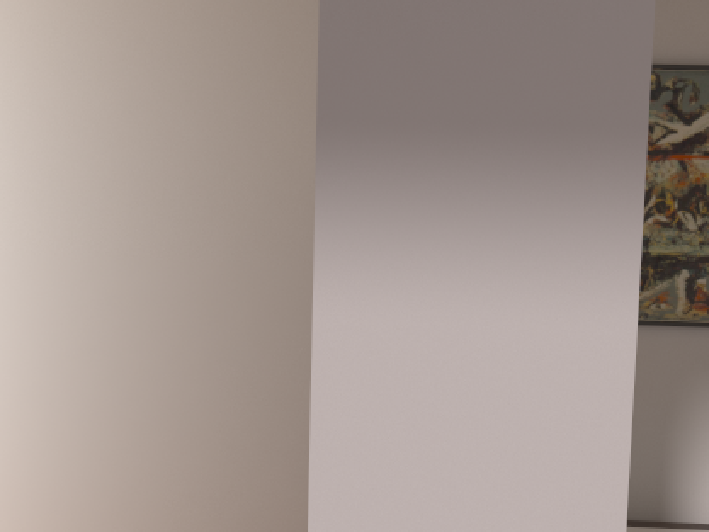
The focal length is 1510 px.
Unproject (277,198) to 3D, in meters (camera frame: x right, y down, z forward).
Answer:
(-0.24, -0.21, 4.84)

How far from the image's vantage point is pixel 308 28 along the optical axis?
4796mm

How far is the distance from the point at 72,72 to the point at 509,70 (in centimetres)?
324

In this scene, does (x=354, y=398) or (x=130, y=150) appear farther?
(x=130, y=150)

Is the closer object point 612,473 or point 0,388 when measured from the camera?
point 612,473

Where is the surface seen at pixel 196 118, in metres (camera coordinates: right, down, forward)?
(-0.50, -0.47, 4.84)

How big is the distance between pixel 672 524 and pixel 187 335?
166cm

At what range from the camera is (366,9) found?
1.85m

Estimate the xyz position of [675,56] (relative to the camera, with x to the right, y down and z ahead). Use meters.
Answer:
(0.98, -0.64, 4.70)

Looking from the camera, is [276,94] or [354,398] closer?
[354,398]

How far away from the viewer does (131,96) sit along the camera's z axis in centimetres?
486

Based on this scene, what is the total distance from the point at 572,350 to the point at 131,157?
3.20 m

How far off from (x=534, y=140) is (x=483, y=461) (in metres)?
0.40

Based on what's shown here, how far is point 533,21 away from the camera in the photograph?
184 cm

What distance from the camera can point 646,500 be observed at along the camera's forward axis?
479 centimetres

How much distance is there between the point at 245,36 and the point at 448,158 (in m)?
3.05

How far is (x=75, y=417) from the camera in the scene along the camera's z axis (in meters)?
4.94

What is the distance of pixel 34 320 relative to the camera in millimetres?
4930

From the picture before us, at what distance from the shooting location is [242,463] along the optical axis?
490 centimetres

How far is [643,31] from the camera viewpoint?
1.83 meters

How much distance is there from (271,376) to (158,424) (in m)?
0.41
